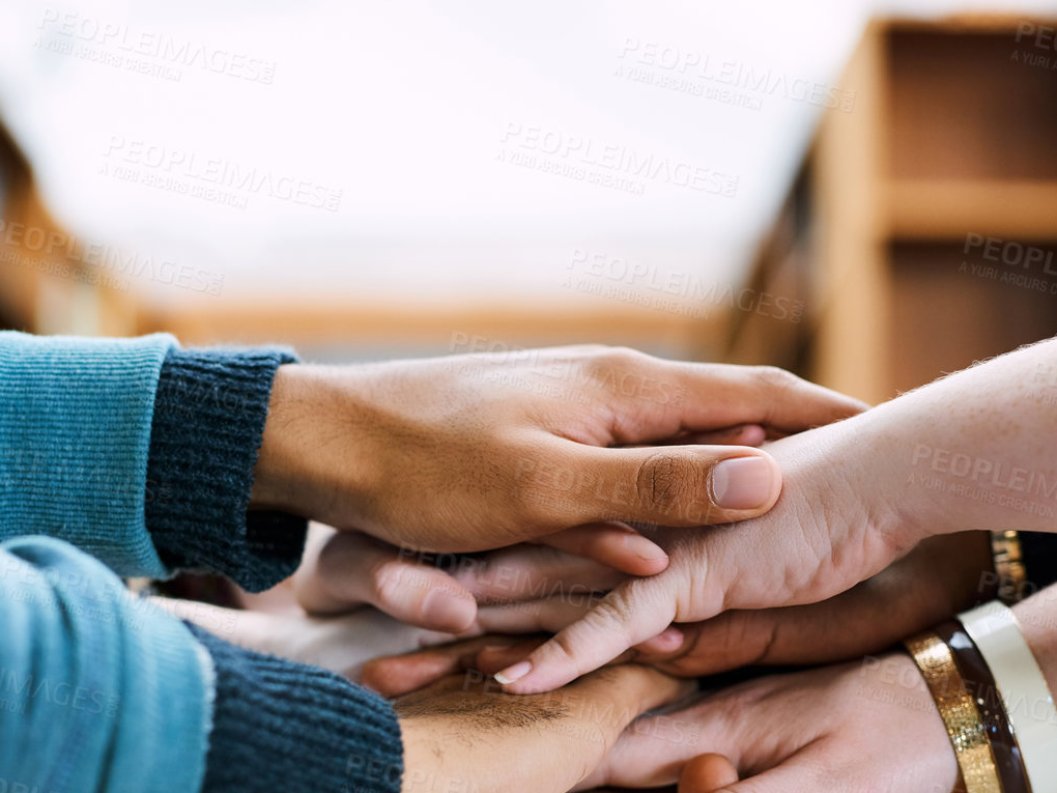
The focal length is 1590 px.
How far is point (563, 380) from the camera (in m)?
0.562
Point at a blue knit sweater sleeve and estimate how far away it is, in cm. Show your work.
Location: (217, 468)
Endpoints: (204, 351), (231, 578)
Apparent size = √((231 - 204)² + (578 - 351)²) = 229 px
True size ≈ 7.6 cm
Depth = focal length · true size / apparent size = 1590 · 7.6 / 229 = 52.8 cm
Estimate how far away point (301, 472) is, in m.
0.542
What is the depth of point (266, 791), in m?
0.373
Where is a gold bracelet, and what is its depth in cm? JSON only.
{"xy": [966, 743], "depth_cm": 54.0}
